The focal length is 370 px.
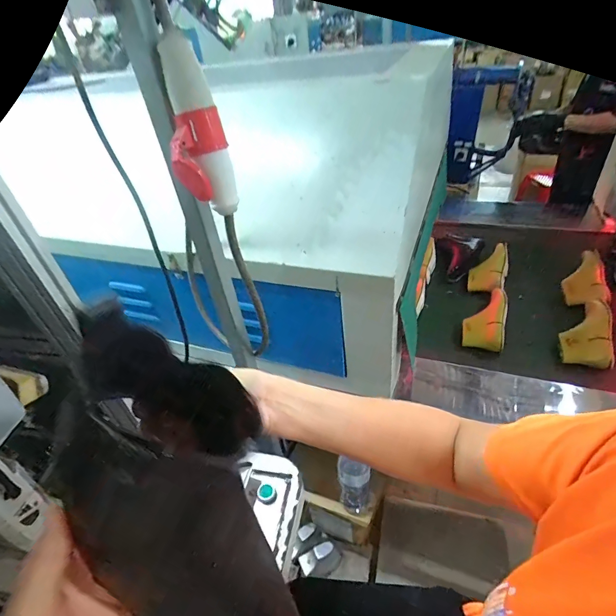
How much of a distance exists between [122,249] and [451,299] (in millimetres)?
906

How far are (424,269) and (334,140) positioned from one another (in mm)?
474

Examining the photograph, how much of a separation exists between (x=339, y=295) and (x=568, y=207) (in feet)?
4.279

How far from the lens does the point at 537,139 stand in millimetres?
1762

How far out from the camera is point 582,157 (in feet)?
4.913

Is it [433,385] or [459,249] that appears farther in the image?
[459,249]

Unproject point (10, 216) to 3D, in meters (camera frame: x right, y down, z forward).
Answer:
(-0.319, -0.098, 0.396)

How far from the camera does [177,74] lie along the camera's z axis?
1.365 feet

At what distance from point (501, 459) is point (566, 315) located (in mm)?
905

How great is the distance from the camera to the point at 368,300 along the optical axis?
701mm

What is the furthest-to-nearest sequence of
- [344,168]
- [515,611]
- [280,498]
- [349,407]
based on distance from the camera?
[344,168] > [280,498] > [349,407] > [515,611]

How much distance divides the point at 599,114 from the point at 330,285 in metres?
1.373

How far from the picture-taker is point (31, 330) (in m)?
0.510

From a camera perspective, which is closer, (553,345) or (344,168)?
(344,168)

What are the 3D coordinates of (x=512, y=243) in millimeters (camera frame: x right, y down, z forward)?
(632, -200, 1143)

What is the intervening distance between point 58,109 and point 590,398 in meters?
1.168

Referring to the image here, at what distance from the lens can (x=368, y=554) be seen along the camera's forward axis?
115.7cm

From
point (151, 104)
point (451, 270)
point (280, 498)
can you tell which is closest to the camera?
point (151, 104)

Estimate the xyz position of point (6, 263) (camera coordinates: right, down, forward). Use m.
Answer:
(-0.347, -0.052, 0.426)

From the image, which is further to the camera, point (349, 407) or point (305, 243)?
point (305, 243)

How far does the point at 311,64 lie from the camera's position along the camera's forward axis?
76.9 cm

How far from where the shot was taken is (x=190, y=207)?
525 mm

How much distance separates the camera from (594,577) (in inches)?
8.41
